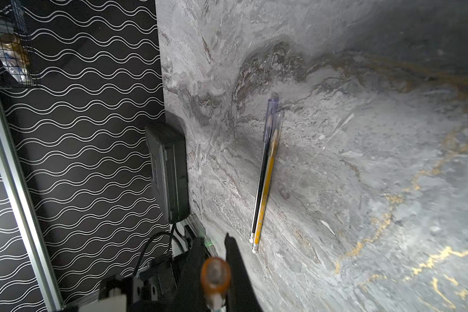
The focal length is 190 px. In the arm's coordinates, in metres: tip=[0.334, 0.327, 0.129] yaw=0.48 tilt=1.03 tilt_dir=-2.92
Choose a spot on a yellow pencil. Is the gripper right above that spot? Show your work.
Yellow pencil: pixel (279, 115)
Where the gripper would land: (344, 188)
Gap right in the image: about -0.073 m
Gap up in the image: about 0.050 m
Image right, in the arm's axes = (cos(yaw), sin(yaw)) = (cos(0.48), sin(0.48)) = (0.887, 0.462)
Image up, in the arm's axes = (-sin(yaw), cos(yaw)) = (-0.462, 0.887)
Move = gap right * image right + gap up * image up = -0.073 * (0.887, 0.462) + 0.050 * (-0.462, 0.887) = (-0.088, 0.011) m
Goal = tip + move = (0.334, 0.327) + (-0.088, 0.011) = (0.246, 0.338) m
Length of the move = sqrt((-0.088)^2 + 0.011^2) = 0.089 m
Lined up (within 0.02 m)? 0.089 >= 0.02, so no
